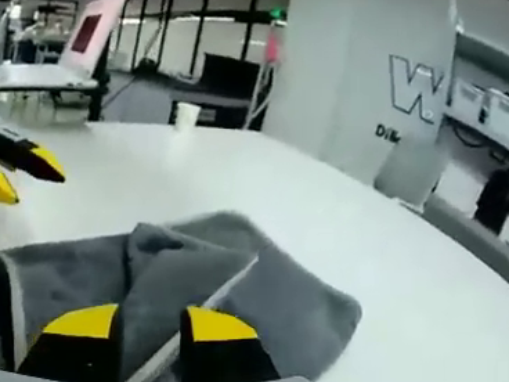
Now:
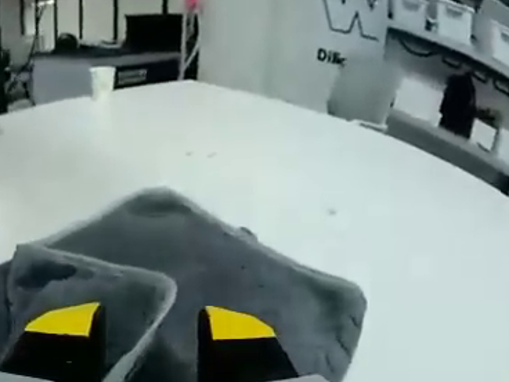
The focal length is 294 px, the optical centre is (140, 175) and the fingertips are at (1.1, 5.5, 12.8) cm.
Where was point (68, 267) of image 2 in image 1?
[178, 243]
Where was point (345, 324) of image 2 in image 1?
[345, 326]
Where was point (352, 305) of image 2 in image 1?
[351, 312]
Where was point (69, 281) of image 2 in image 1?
[183, 251]
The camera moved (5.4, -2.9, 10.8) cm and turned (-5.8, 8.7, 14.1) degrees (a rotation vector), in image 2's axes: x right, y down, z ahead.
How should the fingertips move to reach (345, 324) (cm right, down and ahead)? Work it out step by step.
Same point in image 1: (345, 326)
Lens distortion: too large to triangulate
Depth by eye ≈ 15.0 cm
Right of the camera ≈ 14.4 cm
Down from the camera ≈ 10.5 cm
Offset = (right, down, depth) − fingertips = (14.4, 10.5, 15.0) − (1.1, 5.5, 12.8) = (13.3, 5.0, 2.2) cm
Between the fingers? no
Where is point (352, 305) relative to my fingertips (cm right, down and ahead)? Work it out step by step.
Same point in image 1: (351, 312)
Lens distortion: too large to triangulate
Depth by eye ≈ 15.6 cm
Right of the camera ≈ 15.2 cm
Down from the camera ≈ 9.4 cm
Offset = (right, down, depth) − fingertips = (15.2, 9.4, 15.6) − (1.1, 5.5, 12.8) = (14.1, 3.9, 2.8) cm
Between the fingers? no
